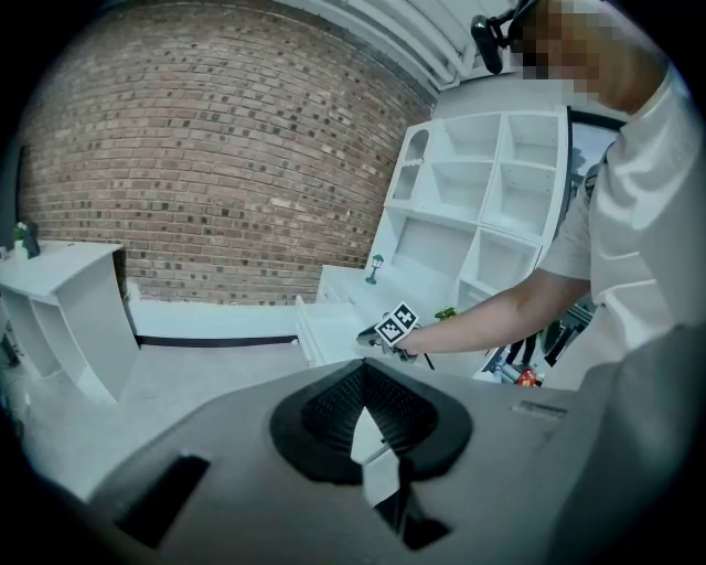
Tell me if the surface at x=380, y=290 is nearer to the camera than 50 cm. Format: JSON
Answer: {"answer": false}
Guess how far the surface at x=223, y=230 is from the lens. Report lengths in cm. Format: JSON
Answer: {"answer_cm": 82.8}
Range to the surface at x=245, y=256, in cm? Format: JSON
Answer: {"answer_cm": 96.3}
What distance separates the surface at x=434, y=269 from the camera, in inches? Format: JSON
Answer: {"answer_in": 45.3}
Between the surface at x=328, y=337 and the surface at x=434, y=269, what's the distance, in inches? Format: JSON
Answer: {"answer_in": 35.1}
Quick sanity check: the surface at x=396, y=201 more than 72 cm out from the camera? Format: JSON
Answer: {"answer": true}
